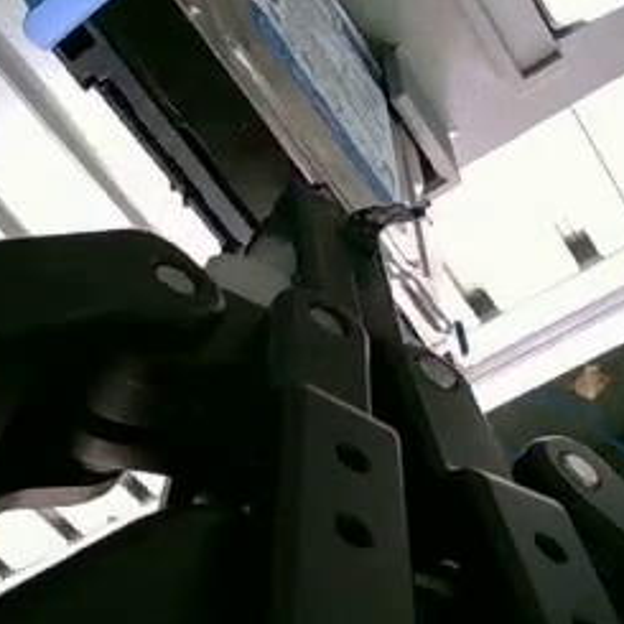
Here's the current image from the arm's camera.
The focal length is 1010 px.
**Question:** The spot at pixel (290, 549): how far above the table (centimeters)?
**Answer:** approx. 25.6 cm

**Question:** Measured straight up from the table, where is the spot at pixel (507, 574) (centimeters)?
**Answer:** approx. 25.0 cm

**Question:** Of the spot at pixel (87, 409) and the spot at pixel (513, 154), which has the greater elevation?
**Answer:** the spot at pixel (87, 409)

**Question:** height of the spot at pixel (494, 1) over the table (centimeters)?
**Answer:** approx. 1.6 cm

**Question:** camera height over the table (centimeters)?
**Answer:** approx. 31.2 cm

